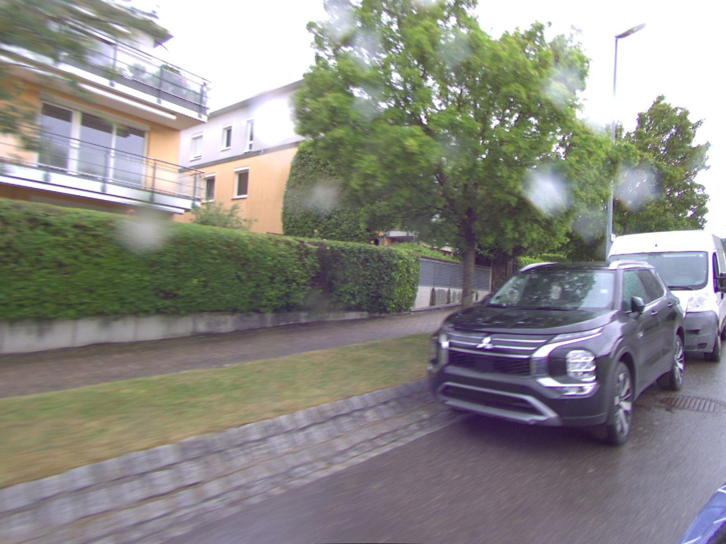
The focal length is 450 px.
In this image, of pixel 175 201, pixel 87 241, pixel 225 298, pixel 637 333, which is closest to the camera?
pixel 637 333

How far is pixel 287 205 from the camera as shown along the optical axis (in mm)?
17154

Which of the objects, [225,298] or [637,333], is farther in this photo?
[225,298]

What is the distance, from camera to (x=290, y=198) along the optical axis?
1690 cm

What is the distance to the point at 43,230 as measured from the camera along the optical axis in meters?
7.16

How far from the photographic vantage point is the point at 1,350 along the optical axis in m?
7.28

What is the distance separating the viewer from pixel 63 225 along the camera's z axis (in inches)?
289

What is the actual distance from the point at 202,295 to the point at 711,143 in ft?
53.4

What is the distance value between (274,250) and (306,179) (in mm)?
6925

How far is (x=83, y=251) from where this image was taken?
24.6 ft

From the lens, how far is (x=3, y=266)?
22.4ft

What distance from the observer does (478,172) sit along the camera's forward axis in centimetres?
596

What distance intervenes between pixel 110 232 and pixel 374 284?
22.3 feet

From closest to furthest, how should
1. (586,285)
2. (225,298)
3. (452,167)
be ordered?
(452,167) < (586,285) < (225,298)

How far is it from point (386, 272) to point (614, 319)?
8968mm

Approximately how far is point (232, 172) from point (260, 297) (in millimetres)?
13585

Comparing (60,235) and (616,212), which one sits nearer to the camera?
(60,235)

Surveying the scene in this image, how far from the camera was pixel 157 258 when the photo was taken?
8207 mm

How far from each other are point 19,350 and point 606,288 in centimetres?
871

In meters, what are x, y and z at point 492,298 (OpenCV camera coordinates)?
(1.65, 0.32, 5.73)

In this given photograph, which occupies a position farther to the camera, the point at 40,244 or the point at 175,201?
the point at 175,201

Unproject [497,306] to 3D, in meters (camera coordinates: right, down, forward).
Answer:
(1.59, 0.39, 5.29)

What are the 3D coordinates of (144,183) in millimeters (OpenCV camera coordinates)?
(-7226, -2819, 15051)
